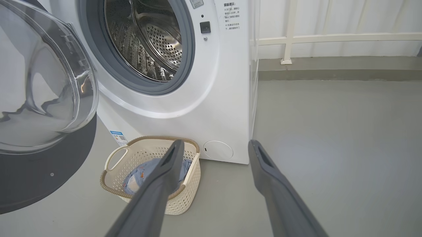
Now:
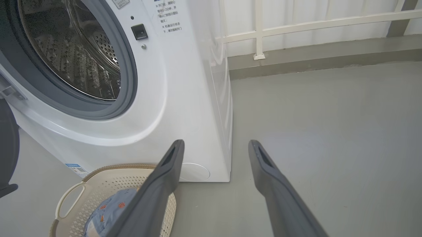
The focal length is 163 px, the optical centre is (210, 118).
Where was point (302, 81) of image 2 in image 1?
[325, 89]
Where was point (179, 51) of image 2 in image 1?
[233, 44]
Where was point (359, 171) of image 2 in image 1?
[369, 171]
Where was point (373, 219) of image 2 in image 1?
[377, 211]
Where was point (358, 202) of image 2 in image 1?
[365, 197]
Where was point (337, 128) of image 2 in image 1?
[354, 133]
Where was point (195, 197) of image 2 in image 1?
[217, 173]
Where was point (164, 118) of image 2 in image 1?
[207, 99]
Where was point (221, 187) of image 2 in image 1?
[241, 169]
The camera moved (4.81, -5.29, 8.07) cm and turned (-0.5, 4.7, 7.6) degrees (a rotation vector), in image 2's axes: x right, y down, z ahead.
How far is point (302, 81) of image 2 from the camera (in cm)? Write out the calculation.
Same point in image 1: (325, 89)
Lens distortion: small
With the camera's turn undone = (325, 89) rotated by (0.5, -4.7, -7.6) degrees = (302, 76)
Parallax in y = 76 − 81 = -5 px, too small to triangulate
Depth by eye ≈ 88.0 cm
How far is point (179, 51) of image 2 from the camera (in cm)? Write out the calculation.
Same point in image 1: (233, 44)
Lens distortion: small
With the camera's turn undone = (233, 44) rotated by (0.5, -4.7, -7.6) degrees = (210, 41)
Parallax in x = 210 − 179 = 31 px
Pixels from centre = 210 − 210 = 0 px
Depth = (focal length × move right − pixels from centre × move ahead) / parallax = (163 × 4.81 − 0 × 8.07) / 31 = (784.03 − 0) / 31 = 784.03 / 31 = 25.3 cm
